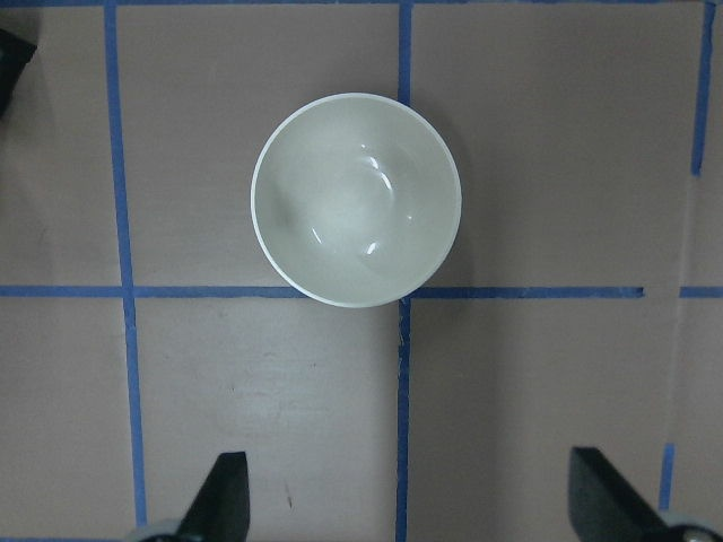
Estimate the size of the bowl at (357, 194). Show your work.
True size ≈ 15.3 cm
Edges: (355, 93), (355, 306)
Apparent size = 306 - 93 = 213 px
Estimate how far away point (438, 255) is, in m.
0.383
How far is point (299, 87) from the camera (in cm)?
43.2
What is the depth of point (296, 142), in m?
0.392
